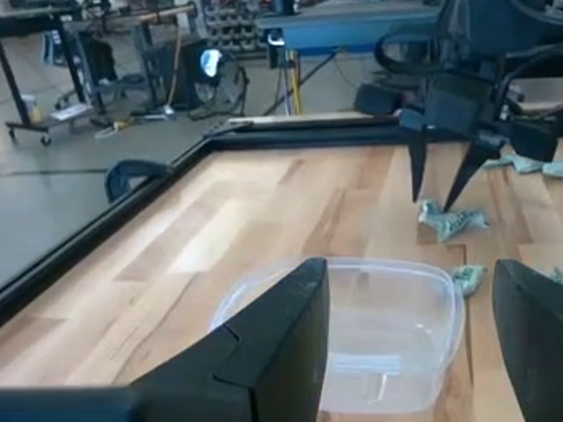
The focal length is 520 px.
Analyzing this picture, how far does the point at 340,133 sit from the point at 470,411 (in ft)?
1.524

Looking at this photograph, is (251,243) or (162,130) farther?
(162,130)

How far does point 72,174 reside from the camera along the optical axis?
3.331 meters

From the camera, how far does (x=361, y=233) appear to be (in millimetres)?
457

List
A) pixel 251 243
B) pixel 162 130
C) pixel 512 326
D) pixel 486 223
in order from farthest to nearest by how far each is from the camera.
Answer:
pixel 162 130 > pixel 251 243 > pixel 486 223 > pixel 512 326

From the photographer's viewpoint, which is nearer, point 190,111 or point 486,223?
point 486,223

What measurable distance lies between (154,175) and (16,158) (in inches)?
139.16

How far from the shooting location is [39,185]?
3.254 metres

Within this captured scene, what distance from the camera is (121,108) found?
13.807ft

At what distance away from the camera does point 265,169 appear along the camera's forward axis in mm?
635

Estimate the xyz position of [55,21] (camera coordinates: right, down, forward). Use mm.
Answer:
(-1963, -1675, 4861)

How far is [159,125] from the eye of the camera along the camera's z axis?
3.891 metres

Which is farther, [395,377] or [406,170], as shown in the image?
[406,170]

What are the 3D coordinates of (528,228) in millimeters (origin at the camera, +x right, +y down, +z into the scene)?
(207, 15, 410)

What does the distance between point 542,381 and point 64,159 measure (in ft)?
12.409

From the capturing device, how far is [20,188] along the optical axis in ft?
10.652

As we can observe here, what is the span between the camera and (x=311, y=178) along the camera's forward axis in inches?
23.05

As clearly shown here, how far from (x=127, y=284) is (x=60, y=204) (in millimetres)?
2657

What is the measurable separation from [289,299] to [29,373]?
1.106 feet

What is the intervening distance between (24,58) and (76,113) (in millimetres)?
1040

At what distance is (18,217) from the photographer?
2825 mm

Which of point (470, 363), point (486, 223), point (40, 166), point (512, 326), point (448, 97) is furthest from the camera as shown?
point (40, 166)

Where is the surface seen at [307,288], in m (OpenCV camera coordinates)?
(0.005, 0.013, 0.091)
